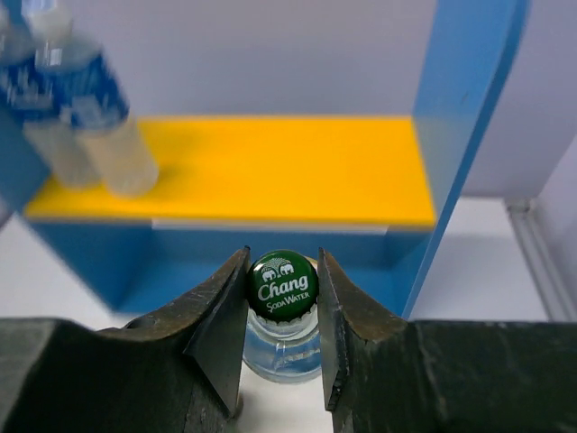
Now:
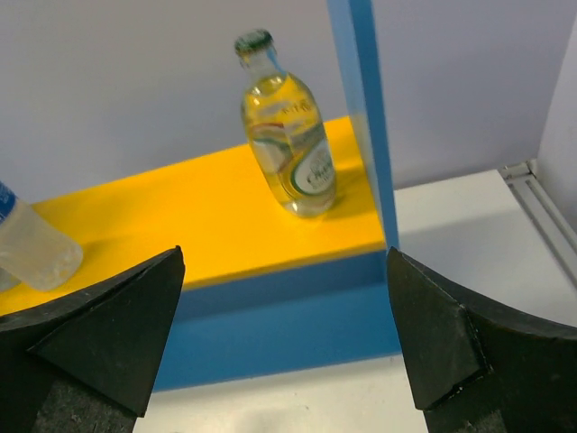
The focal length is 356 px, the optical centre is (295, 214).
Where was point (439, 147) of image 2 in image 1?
hidden
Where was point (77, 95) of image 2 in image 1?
[164, 31]
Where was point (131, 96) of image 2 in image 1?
[213, 46]
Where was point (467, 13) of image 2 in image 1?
[523, 61]
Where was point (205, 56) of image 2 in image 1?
[293, 31]
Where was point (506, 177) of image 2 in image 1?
[507, 208]
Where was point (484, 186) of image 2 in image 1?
[488, 211]
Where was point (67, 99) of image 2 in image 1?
[152, 33]
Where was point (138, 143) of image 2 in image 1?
[201, 91]
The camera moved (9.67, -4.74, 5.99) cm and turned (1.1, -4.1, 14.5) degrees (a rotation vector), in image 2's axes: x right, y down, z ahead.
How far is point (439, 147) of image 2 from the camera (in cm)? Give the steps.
Same point in image 1: hidden, so can't triangulate
Depth by eye: about 64.2 cm
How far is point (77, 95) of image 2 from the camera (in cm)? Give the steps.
Same point in image 1: (164, 31)
Lens distortion: small
With the camera's turn undone = (164, 31) rotated by (-1.1, 4.1, -14.5) degrees = (154, 78)
Parallax in x = 154 - 77 = 77 px
Pixels from centre = 154 - 295 = -141 px
Depth = (focal length * move right - pixels from centre * move ahead) / parallax = (356 * 9.67 - (-141) * 5.99) / 77 = (3442.52 - (-844.59)) / 77 = 4287.11 / 77 = 55.7 cm
